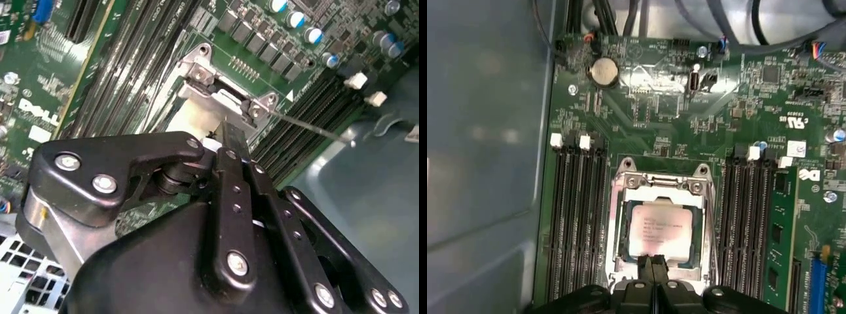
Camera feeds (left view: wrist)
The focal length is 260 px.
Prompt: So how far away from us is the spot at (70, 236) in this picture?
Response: 6.5 cm

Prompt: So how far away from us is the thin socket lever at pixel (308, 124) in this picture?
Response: 18.6 cm

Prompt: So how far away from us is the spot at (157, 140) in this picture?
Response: 10.3 cm

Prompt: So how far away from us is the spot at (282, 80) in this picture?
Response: 17.1 cm

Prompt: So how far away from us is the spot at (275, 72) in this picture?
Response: 16.8 cm

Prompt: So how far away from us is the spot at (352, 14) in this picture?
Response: 15.1 cm

